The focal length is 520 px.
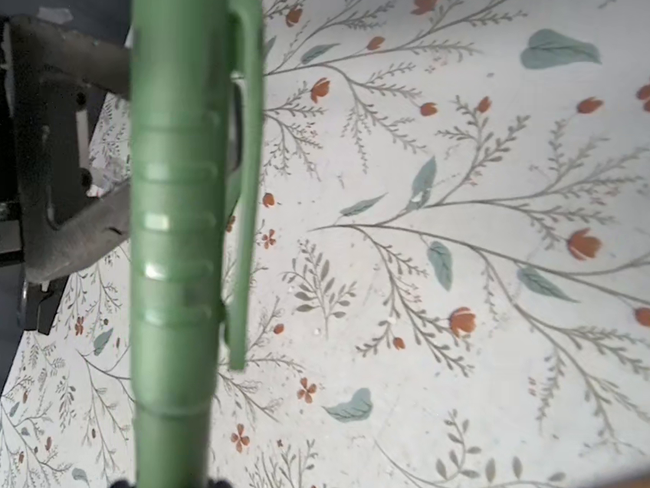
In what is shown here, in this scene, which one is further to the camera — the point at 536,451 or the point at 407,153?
the point at 407,153

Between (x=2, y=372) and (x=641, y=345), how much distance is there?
60.4 centimetres

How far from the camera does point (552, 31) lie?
263 millimetres

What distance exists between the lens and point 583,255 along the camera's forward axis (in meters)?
0.234

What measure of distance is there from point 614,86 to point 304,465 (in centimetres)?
20.9

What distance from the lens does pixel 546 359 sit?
231 mm

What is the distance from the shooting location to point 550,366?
0.754 feet

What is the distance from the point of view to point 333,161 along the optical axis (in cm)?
31.9

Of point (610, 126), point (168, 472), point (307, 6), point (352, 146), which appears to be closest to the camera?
point (168, 472)

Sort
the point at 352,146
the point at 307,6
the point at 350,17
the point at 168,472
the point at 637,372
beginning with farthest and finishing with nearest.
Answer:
the point at 307,6 > the point at 350,17 > the point at 352,146 > the point at 637,372 > the point at 168,472

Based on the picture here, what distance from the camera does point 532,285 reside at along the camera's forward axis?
24.0 cm

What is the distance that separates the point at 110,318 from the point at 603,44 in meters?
0.370

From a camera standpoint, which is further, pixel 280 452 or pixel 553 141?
pixel 280 452

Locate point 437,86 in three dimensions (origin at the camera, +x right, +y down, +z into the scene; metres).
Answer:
(0.054, -0.077, 0.291)

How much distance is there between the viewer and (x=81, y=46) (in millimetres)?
110

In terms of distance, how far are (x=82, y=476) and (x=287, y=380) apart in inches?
8.76

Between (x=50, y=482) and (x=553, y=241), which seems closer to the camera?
(x=553, y=241)

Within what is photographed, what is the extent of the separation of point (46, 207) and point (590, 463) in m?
0.201

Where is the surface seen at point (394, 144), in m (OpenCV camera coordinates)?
(0.033, -0.051, 0.298)

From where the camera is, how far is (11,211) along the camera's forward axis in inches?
4.82

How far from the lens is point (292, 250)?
320 mm

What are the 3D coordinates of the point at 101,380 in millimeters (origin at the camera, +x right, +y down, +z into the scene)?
(-190, 110, 411)

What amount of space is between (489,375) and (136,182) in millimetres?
210
